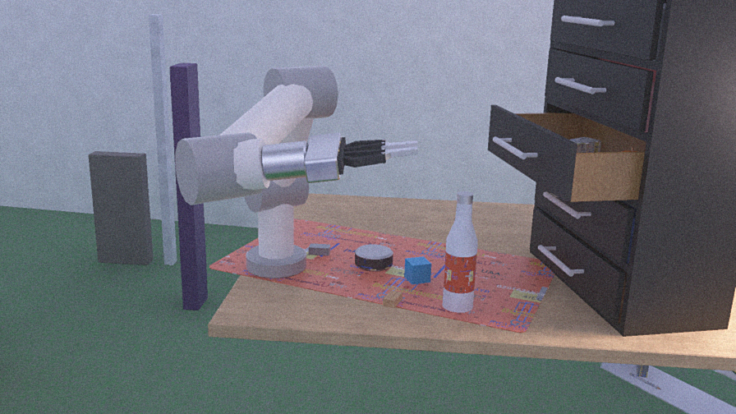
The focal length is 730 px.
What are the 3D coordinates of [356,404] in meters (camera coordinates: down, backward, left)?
(0.717, -2.633, 0.043)

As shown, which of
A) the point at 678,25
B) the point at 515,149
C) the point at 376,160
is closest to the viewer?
the point at 376,160

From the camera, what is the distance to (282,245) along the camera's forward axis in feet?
5.08

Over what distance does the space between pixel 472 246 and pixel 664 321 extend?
1.229 ft

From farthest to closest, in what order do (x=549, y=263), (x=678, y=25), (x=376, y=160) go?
(x=549, y=263)
(x=678, y=25)
(x=376, y=160)

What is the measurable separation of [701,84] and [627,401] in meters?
1.81

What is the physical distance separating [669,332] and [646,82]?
1.543 feet

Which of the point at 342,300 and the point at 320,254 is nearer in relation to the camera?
the point at 342,300

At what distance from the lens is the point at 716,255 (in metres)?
1.31

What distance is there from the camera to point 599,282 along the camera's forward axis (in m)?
1.39

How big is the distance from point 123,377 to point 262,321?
1656mm

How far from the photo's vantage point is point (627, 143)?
1.45 m

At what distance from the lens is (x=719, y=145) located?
1247 mm

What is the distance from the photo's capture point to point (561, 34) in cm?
150.9

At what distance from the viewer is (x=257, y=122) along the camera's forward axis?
1.19 m

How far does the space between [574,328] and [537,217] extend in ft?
1.19

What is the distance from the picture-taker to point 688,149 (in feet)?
4.06

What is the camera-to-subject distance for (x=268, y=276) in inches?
60.45

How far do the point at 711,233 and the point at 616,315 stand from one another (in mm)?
223

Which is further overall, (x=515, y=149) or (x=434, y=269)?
(x=434, y=269)

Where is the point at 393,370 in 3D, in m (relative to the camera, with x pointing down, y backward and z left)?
(0.645, -2.872, -0.102)

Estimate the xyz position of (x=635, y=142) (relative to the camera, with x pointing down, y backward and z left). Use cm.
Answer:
(-12.6, -142.2, -52.4)

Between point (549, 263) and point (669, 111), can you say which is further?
point (549, 263)
